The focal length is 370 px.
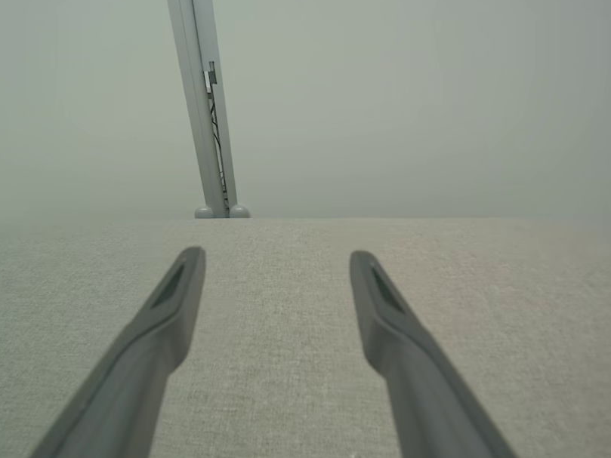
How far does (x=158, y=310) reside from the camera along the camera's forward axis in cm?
8.2

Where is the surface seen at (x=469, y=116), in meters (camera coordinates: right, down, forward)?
(0.258, -0.179, 0.607)

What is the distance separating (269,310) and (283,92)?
441 millimetres

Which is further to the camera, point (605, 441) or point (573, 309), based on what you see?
point (573, 309)

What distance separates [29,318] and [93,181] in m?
0.497

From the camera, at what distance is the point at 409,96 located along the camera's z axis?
0.599 m

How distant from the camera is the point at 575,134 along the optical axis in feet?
1.997

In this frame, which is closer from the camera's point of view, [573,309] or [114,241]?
[573,309]

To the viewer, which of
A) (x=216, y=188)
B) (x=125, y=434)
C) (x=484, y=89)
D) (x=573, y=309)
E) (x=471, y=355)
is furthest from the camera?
(x=216, y=188)

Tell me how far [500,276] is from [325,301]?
0.484ft

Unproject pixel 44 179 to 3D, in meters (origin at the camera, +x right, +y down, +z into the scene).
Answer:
(-0.515, -0.098, 0.692)

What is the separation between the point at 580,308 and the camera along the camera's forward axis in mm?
274

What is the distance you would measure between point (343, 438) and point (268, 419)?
41 millimetres

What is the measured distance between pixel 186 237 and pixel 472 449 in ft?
1.163

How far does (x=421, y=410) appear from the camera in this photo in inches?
2.63

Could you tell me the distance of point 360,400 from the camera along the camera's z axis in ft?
0.679

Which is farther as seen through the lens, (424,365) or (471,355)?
(471,355)

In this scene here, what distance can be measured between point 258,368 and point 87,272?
0.654 feet

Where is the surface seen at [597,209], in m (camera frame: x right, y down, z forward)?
(0.510, -0.034, 0.668)

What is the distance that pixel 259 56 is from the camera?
0.583m

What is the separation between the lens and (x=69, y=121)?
63.4cm

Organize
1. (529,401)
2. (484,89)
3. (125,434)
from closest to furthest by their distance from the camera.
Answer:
(125,434)
(529,401)
(484,89)

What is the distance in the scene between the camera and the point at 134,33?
569mm
